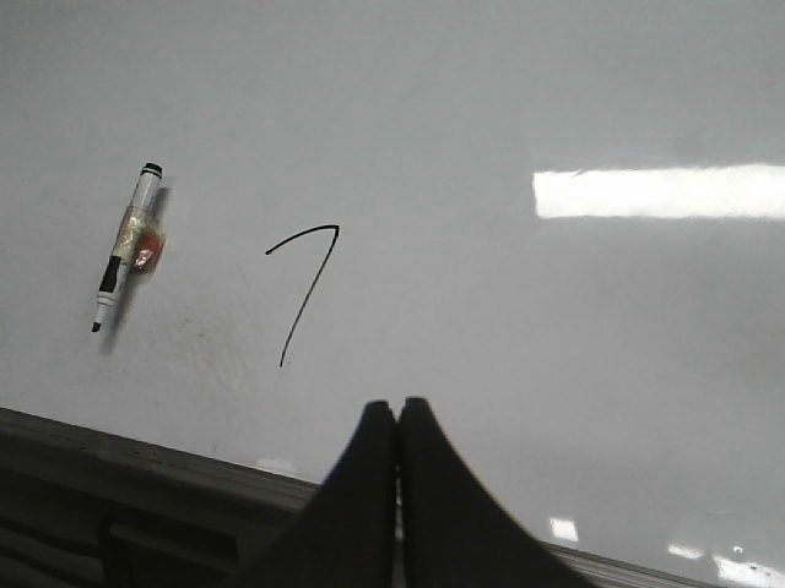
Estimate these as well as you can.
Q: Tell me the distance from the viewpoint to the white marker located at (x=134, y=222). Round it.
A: Estimated at 0.46 m.
